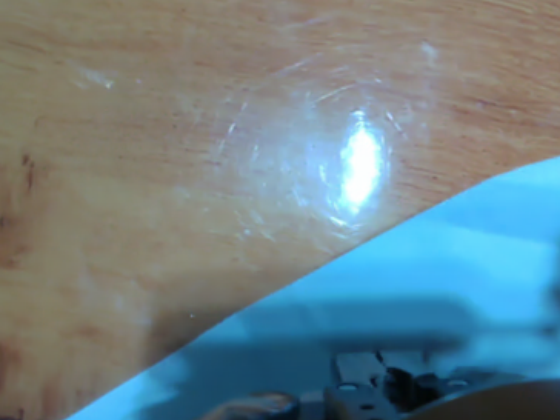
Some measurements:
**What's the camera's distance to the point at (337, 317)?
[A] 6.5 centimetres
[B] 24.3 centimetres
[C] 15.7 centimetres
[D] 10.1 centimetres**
B

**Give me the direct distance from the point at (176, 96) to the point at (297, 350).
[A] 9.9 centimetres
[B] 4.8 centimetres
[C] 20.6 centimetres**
A

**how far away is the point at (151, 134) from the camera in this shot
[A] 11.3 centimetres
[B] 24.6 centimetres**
B

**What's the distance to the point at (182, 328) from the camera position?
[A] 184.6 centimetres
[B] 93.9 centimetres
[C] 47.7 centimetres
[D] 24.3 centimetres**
D

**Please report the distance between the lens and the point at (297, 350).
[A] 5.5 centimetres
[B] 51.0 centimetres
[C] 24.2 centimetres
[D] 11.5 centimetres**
C

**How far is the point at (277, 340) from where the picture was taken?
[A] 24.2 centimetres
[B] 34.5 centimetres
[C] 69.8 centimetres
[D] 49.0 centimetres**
A

